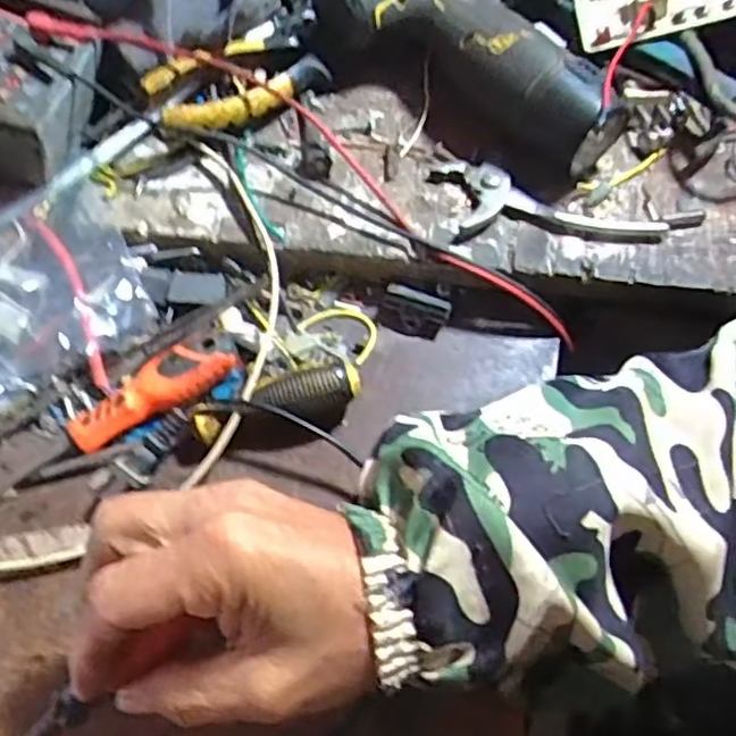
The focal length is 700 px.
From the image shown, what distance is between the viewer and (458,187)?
0.403 metres

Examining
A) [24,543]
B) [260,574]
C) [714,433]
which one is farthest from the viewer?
[24,543]

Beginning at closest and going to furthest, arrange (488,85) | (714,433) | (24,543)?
(714,433), (24,543), (488,85)

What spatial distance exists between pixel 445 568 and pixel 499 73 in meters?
0.275

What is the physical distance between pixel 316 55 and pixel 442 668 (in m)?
0.348

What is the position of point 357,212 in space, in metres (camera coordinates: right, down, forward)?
(-0.006, -0.087, 0.392)

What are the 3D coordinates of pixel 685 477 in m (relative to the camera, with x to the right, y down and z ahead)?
(0.136, 0.047, 0.298)

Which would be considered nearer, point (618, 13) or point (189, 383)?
point (189, 383)

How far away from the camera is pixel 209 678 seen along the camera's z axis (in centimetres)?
24.6

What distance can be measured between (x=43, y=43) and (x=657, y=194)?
36.9 cm

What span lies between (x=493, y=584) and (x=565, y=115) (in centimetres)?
26.0

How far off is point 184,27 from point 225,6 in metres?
0.029

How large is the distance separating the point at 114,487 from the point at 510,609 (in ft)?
0.648

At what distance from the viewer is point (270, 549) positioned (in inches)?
9.31

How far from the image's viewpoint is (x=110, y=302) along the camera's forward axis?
376mm

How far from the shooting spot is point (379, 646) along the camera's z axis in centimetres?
24.3

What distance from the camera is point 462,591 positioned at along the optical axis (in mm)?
246

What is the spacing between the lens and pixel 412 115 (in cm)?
43.4

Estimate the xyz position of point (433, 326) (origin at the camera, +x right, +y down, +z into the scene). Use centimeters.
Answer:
(3.7, -2.3, 39.2)

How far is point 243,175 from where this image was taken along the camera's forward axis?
0.411m

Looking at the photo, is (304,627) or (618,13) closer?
(304,627)

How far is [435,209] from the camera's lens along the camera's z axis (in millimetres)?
400

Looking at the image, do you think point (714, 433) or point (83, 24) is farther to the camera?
point (83, 24)
